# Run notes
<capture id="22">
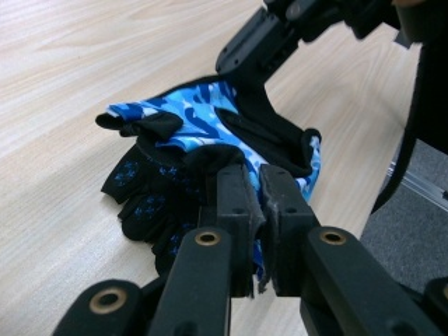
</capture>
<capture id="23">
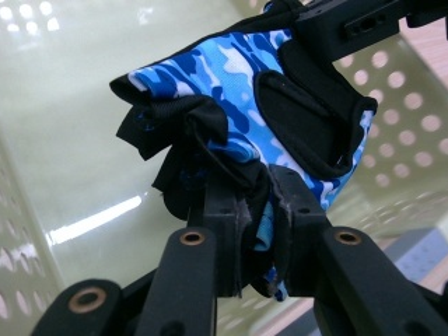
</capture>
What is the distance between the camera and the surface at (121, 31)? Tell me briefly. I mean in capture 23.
Maybe 0.217 metres.

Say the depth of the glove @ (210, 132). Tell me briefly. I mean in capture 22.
0.112 metres, roughly.

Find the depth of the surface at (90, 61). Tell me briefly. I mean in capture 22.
It's roughly 0.230 metres from the lens.

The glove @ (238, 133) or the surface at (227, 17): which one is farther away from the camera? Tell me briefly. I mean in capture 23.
The surface at (227, 17) is farther.

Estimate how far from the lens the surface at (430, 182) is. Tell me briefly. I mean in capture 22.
Its depth is about 1.301 metres.

